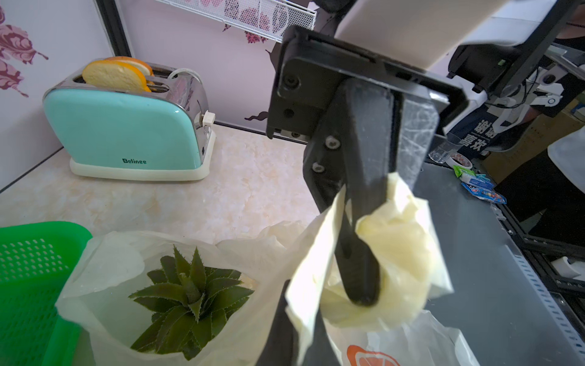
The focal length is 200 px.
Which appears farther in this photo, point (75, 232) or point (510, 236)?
point (510, 236)

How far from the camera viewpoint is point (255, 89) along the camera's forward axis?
2.220ft

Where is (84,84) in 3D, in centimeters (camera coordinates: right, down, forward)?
(-37.1, -14.9, 35.8)

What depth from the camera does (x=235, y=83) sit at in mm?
669

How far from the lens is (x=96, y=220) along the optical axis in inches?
15.69

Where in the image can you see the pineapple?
(189, 295)

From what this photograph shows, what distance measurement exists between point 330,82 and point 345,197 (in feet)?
0.154

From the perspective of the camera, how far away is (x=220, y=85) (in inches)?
26.76

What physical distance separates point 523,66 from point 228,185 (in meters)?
0.548

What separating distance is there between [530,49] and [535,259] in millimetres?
575

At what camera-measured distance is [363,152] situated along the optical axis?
0.252ft

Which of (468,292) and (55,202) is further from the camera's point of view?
(468,292)

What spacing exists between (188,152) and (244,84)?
0.328 m

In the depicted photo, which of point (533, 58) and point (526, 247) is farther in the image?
point (526, 247)

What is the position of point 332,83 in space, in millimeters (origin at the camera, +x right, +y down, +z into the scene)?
(16, -37, 89)

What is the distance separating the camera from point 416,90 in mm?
91

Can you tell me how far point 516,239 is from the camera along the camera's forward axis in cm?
56.4

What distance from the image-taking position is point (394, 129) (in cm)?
8.5
